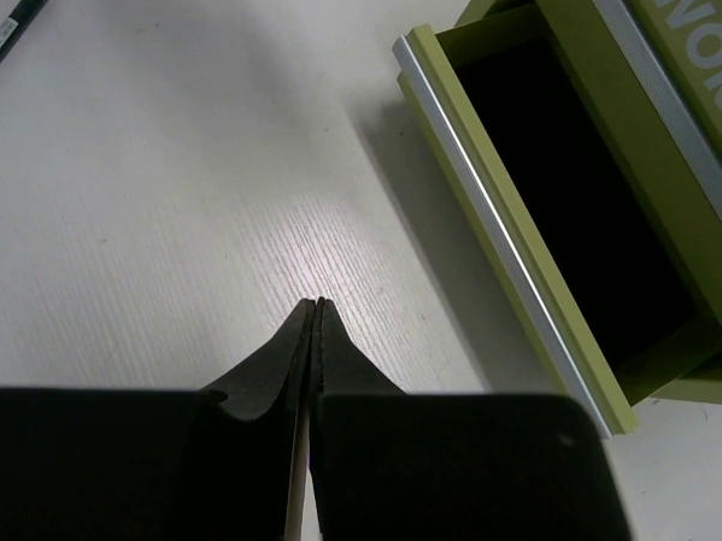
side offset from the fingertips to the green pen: Left by 18.7 cm.
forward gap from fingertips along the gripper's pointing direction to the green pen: 22.7 cm.
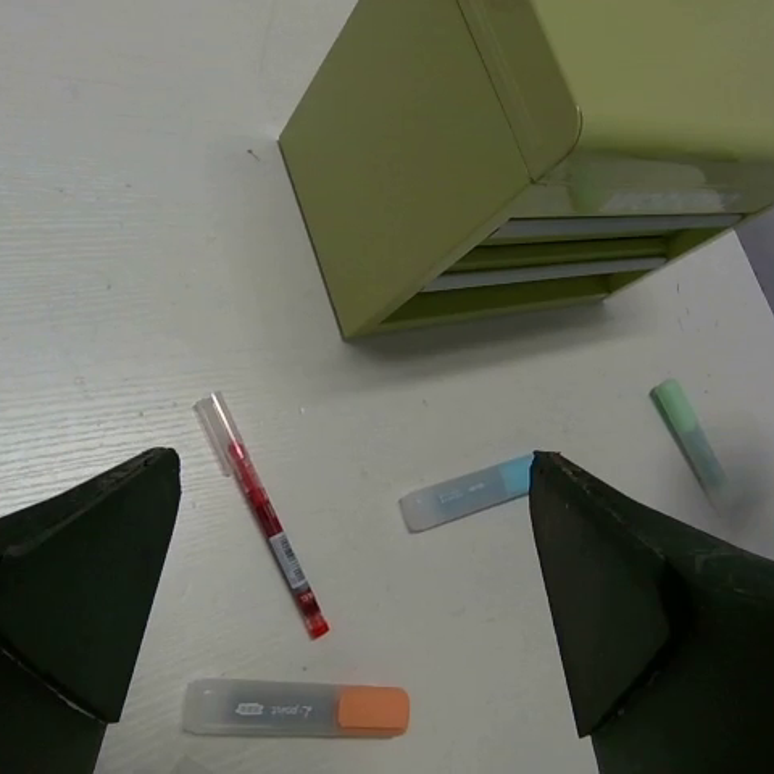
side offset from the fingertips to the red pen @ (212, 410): Left by 8.3 cm.
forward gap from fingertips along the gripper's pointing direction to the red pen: 12.9 cm.
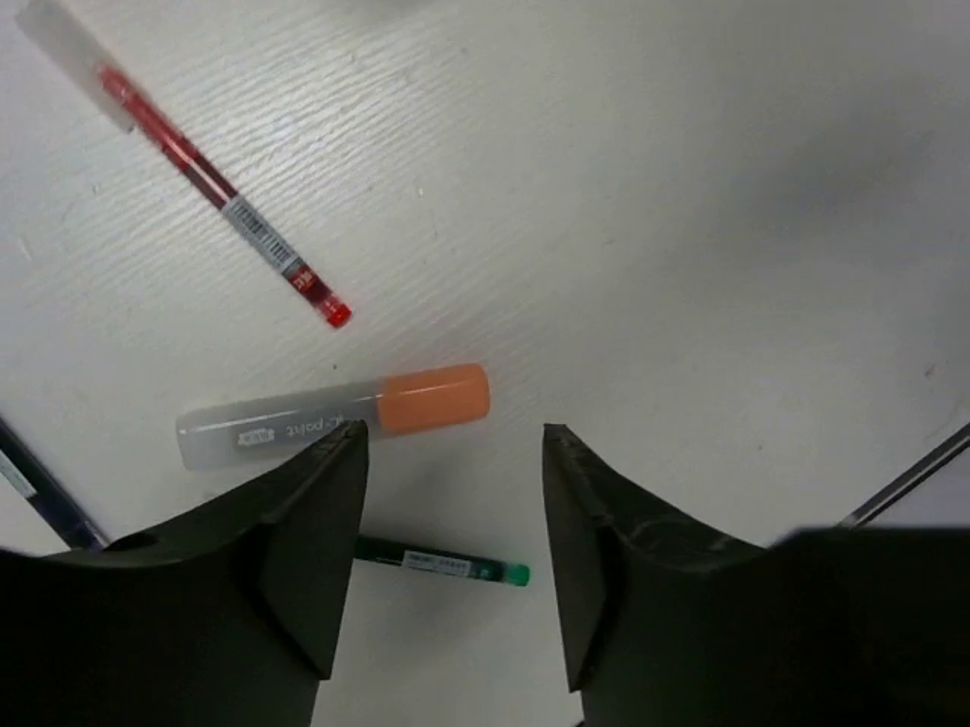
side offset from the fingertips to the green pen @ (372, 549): Left by 3.6 cm.
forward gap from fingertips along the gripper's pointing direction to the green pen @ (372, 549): 1.6 cm.
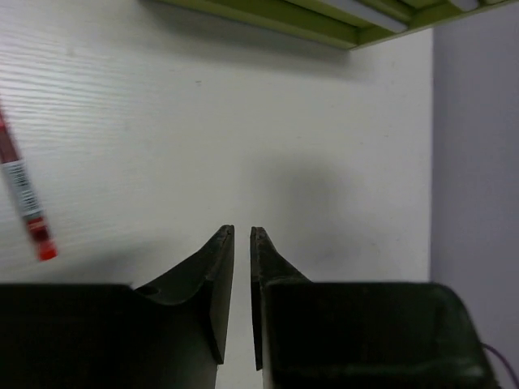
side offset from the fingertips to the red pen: Left by 12.7 cm.
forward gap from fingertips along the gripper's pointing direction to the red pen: 4.0 cm.
